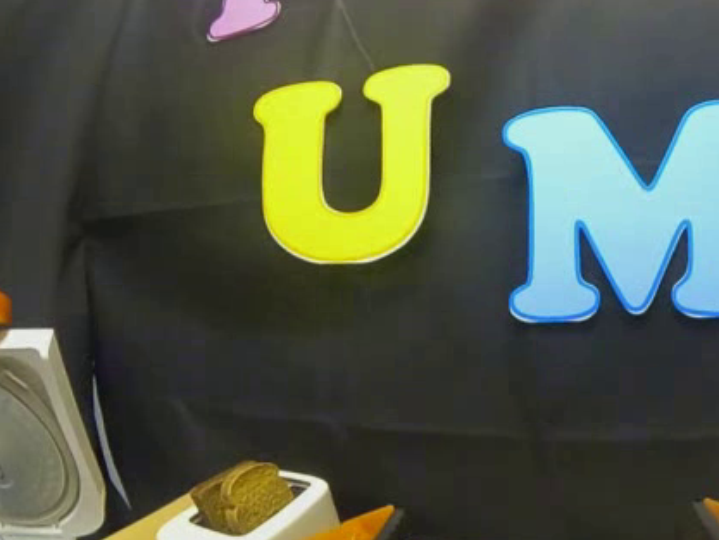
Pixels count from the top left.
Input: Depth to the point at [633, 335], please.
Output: I'd say 58.7 centimetres.
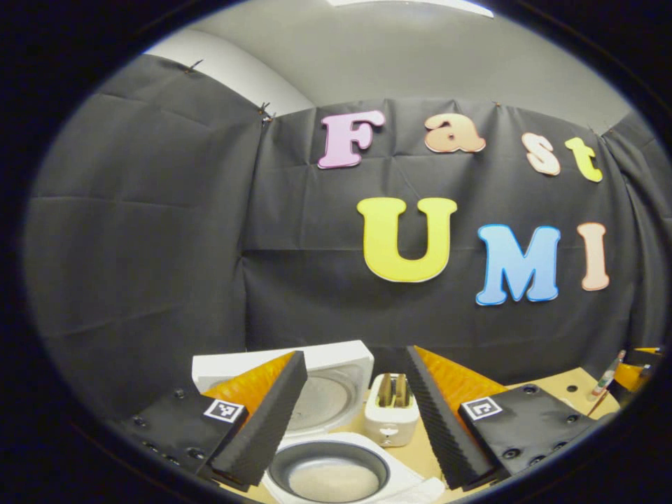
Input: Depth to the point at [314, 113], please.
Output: I'd say 96.8 centimetres.
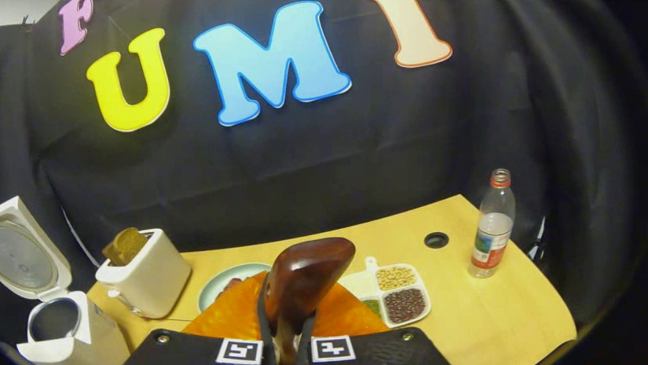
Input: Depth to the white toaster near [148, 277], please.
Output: I'd say 39.7 centimetres.
